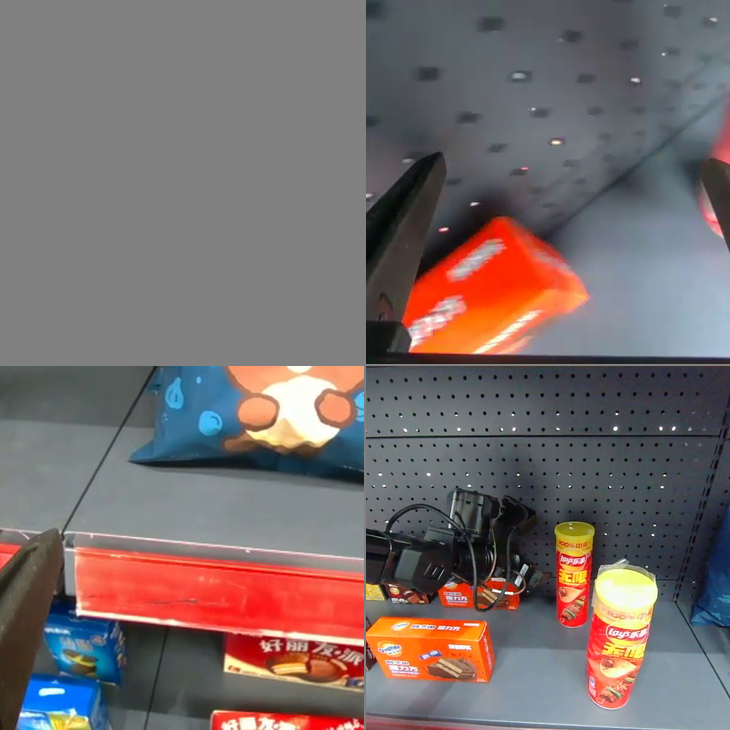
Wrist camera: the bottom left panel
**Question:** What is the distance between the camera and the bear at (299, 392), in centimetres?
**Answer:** It's about 25.4 centimetres away.

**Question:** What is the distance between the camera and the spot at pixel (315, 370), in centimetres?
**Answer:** It's about 24.9 centimetres away.

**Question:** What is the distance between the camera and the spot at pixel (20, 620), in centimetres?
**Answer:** It's about 9.2 centimetres away.

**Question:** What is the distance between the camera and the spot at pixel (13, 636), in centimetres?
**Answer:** It's about 8.7 centimetres away.

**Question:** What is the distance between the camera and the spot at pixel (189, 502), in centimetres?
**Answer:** It's about 27.2 centimetres away.

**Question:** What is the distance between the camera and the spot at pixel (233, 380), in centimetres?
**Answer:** It's about 25.4 centimetres away.

